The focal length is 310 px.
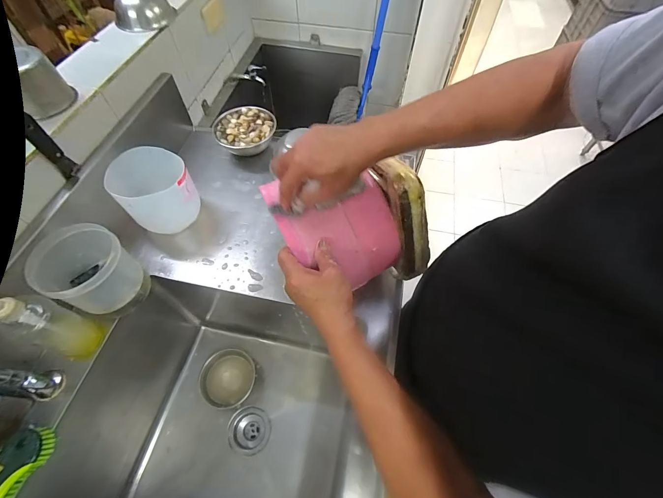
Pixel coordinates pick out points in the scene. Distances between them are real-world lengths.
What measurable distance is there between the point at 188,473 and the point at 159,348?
34.1cm

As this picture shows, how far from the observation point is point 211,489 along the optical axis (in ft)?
2.59

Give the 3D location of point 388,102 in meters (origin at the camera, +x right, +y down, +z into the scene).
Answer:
(0.266, -0.687, 1.434)

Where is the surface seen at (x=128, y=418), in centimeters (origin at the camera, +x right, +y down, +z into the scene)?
(-53.6, 44.5, 80.8)

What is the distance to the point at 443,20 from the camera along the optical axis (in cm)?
108.2

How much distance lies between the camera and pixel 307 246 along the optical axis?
0.45m

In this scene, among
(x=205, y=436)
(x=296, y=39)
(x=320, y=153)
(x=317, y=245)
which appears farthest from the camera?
(x=296, y=39)

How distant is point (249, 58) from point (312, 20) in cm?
29.8

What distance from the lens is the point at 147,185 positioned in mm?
678

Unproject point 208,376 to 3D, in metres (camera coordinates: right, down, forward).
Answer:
(-0.342, 0.354, 0.850)

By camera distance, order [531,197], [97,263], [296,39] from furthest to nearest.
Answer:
[531,197], [296,39], [97,263]

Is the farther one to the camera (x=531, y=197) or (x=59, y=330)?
(x=531, y=197)

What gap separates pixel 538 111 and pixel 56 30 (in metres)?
2.64

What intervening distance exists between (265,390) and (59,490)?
0.46 meters

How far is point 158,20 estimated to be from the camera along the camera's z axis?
2.680 ft

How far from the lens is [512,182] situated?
1.93m

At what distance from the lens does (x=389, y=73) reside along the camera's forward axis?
1.33 meters

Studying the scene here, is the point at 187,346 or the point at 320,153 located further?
the point at 187,346

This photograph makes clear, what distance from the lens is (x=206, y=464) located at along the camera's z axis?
821 mm

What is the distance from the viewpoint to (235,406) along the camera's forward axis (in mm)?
847

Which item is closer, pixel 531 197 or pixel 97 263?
pixel 97 263

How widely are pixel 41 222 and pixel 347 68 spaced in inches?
47.43

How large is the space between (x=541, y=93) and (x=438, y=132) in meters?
0.12
